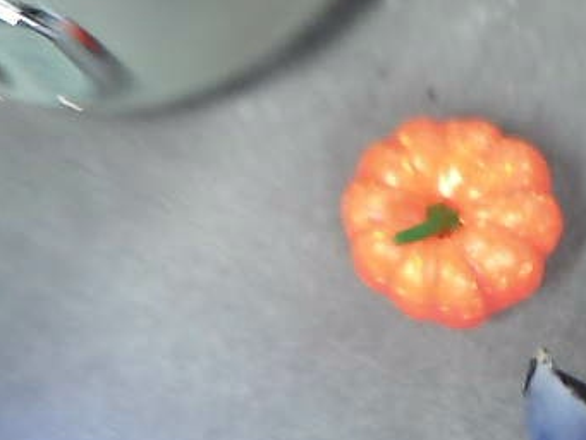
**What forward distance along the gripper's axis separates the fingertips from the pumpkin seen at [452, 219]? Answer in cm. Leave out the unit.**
14.8

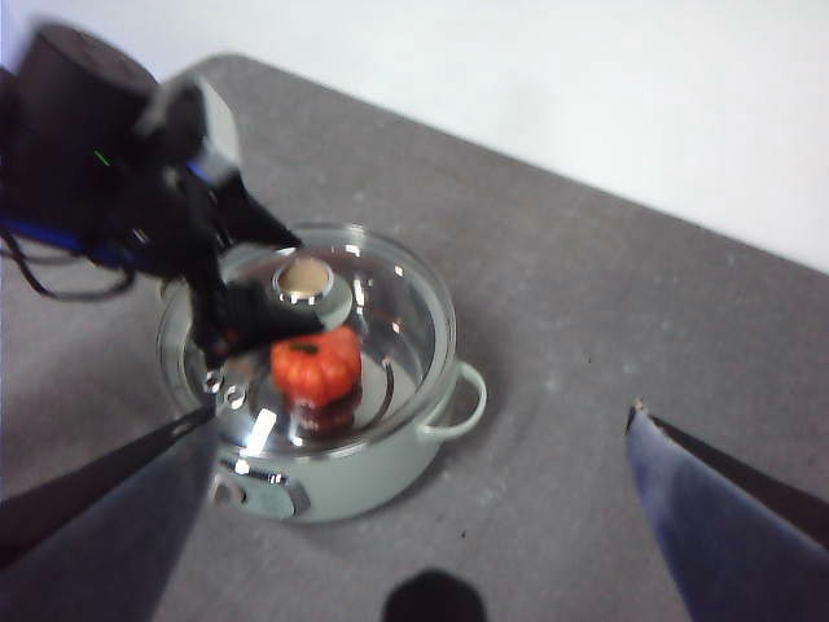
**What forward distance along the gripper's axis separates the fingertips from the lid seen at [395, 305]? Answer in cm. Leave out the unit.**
40.4

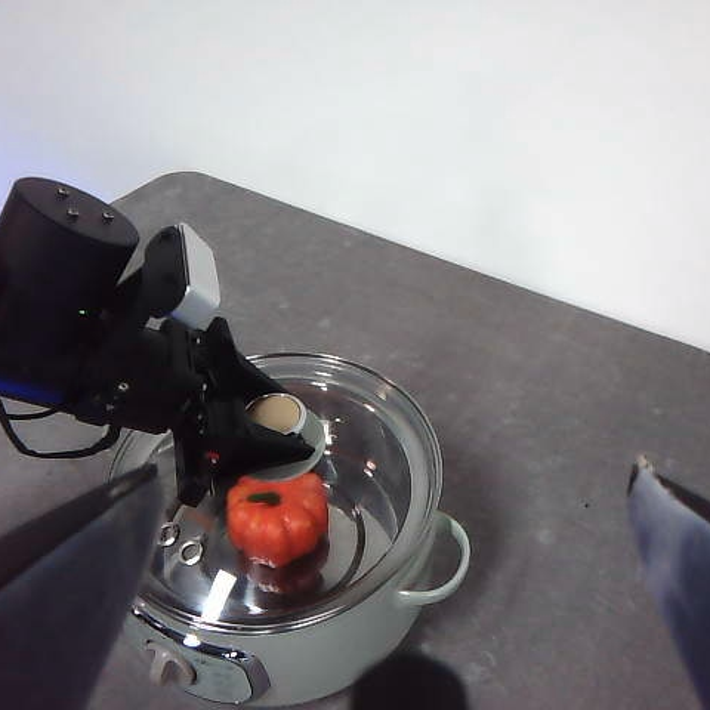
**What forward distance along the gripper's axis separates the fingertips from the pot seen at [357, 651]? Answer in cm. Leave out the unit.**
24.0

